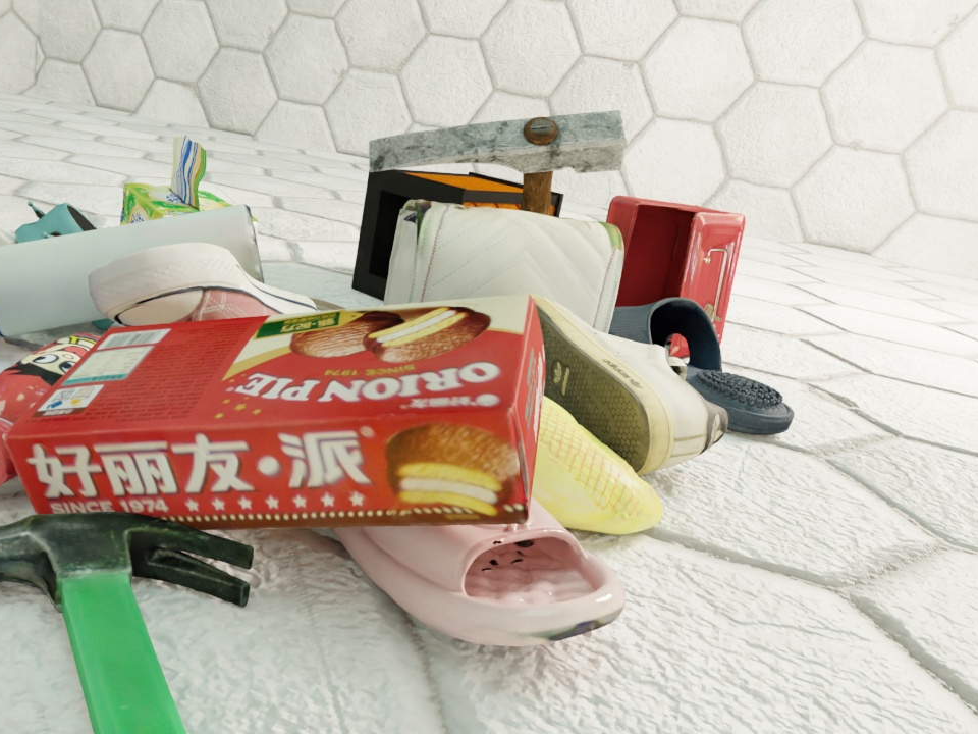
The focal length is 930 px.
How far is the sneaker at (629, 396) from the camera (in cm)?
71.6
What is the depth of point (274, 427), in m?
0.418
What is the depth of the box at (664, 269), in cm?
102.3
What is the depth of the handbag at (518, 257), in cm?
85.6
